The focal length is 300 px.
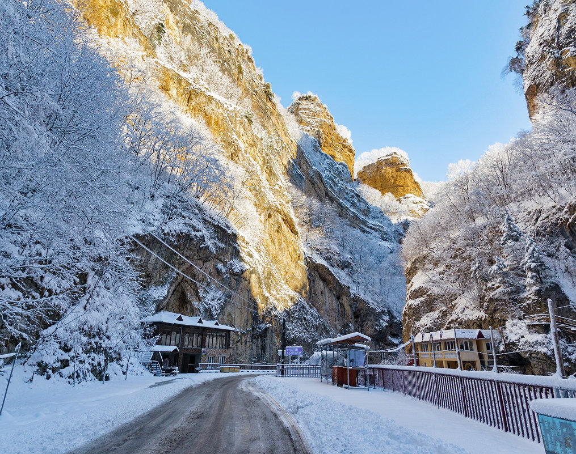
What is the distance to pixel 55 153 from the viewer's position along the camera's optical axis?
8.14 meters

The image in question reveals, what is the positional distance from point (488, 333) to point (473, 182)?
75.3 ft

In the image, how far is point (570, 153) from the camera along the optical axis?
79.1 ft

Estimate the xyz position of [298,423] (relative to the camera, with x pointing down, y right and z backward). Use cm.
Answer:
(507, 28, -780)

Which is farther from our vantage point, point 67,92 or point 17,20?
point 67,92

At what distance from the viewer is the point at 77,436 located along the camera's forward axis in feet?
20.1

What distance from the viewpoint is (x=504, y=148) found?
41.6 m

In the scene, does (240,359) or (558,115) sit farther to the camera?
(240,359)

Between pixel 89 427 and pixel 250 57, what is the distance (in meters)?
76.7

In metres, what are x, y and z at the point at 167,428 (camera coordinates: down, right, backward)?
(4.74, -2.83, -7.09)

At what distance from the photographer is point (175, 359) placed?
31.7 meters

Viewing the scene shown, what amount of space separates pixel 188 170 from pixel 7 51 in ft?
95.6

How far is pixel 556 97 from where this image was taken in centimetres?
2969

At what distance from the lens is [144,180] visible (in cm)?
3119

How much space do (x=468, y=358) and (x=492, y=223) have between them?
47.8ft

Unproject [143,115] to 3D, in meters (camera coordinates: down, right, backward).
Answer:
(-11.08, -14.34, -29.91)

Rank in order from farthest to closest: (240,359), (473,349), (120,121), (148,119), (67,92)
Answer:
(240,359)
(148,119)
(473,349)
(120,121)
(67,92)

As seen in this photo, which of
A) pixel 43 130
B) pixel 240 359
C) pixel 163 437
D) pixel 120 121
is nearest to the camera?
pixel 163 437

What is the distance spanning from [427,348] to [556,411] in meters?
32.2

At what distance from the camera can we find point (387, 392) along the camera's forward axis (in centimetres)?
1491

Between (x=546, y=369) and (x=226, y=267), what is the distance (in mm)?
30750

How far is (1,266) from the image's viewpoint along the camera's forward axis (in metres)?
7.76
